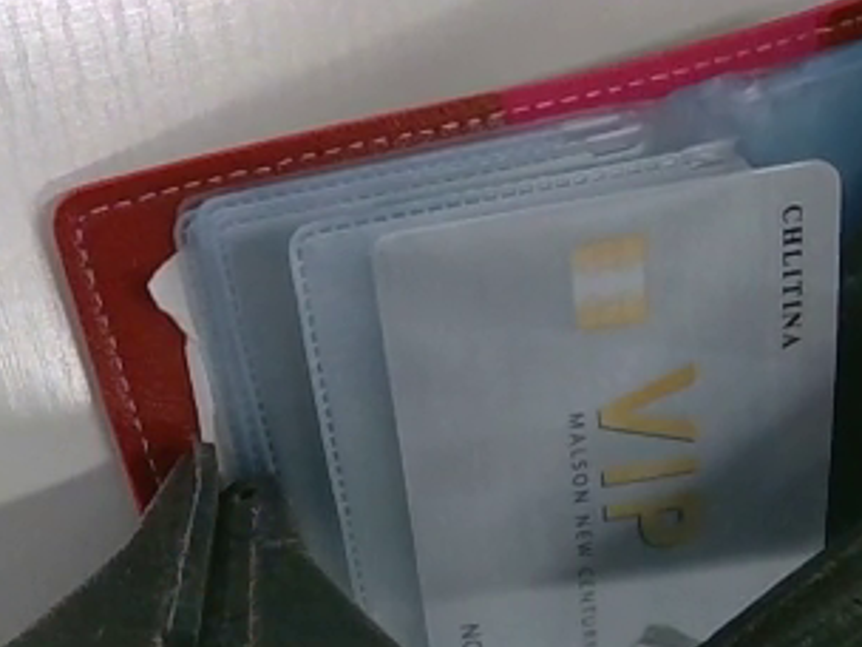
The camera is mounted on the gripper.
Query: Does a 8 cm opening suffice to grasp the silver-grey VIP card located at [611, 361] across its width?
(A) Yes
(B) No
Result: (A)
